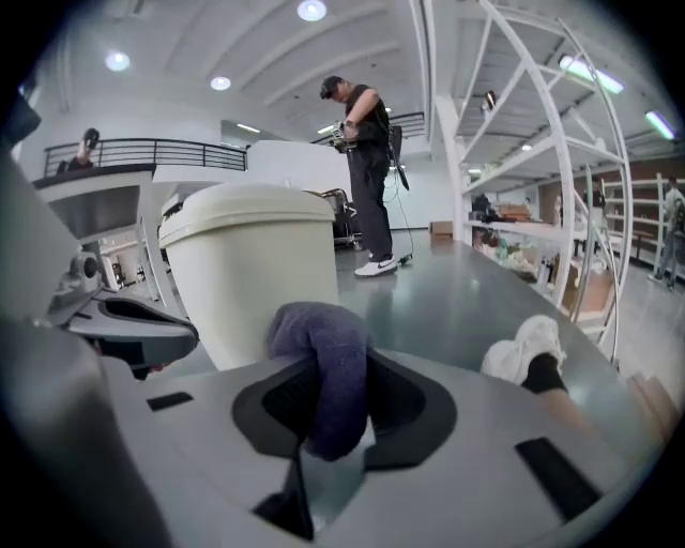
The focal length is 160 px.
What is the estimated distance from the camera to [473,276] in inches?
33.68

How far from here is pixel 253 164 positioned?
4.539 metres

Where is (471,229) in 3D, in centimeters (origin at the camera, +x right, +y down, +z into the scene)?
(185.7, -57.7, 195.1)

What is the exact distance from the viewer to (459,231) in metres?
2.042

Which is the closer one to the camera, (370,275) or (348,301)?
(348,301)

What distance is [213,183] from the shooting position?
3923 millimetres

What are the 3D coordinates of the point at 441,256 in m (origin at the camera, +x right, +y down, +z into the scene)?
(0.935, -0.123, 1.403)

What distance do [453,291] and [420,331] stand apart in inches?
15.05

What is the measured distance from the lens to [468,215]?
185.4cm

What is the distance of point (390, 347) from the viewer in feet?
1.474

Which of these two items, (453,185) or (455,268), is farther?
(453,185)

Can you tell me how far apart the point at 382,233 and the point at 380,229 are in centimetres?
3.5

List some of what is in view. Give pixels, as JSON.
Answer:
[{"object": "dark cloth", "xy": [320, 368]}]

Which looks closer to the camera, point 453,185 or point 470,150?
point 470,150

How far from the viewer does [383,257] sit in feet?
3.814

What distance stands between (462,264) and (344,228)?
2.267 meters

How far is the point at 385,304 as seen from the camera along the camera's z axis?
0.716 m

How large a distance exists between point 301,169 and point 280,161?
895mm
